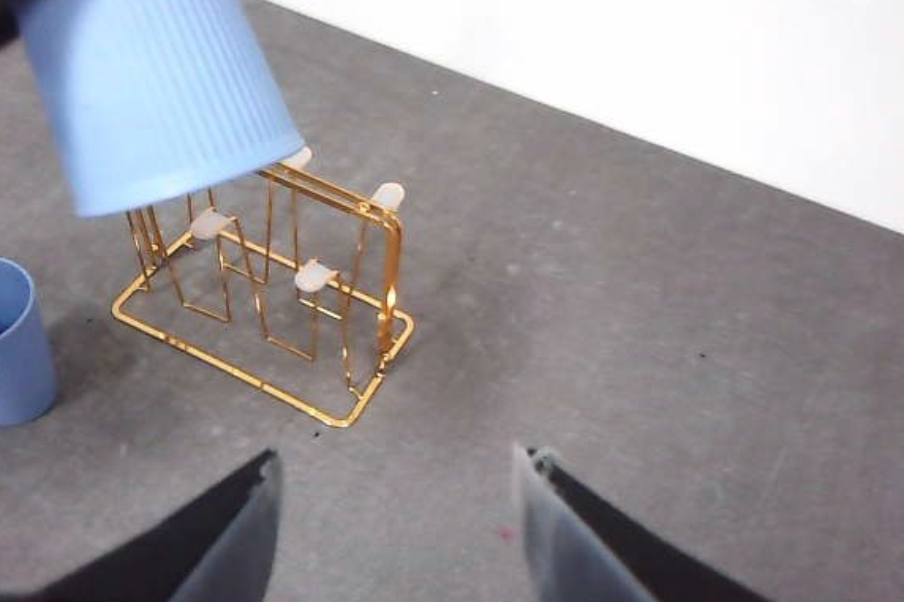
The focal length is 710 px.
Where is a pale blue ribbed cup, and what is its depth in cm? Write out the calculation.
Position in the image: (161, 95)
Opposite edges: (44, 103), (255, 38)
Apparent span = √((255 − 44)² + (103 − 38)²) = 221 px
Actual span ≈ 6.6 cm
Distance from the camera = focal length × actual span ÷ apparent span = 710 × 6.6 ÷ 221 = 21.2 cm
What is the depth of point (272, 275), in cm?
62.6
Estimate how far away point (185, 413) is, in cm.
53.4
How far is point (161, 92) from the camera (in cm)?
20.4
